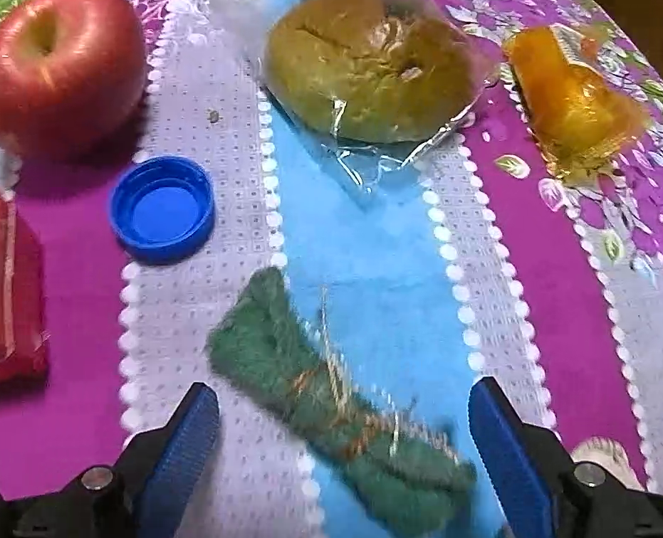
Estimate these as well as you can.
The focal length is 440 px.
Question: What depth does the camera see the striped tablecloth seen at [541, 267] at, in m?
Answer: 0.17 m, roughly.

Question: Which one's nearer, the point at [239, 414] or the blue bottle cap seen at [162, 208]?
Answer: It looks like the point at [239, 414] is nearer.

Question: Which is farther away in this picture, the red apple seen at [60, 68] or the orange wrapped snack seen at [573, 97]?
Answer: The orange wrapped snack lies farther out.

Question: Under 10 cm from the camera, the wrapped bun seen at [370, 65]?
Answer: Nope.

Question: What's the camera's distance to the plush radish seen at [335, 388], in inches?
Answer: That's 5 in.

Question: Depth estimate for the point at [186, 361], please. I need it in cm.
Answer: I'd say 13 cm.

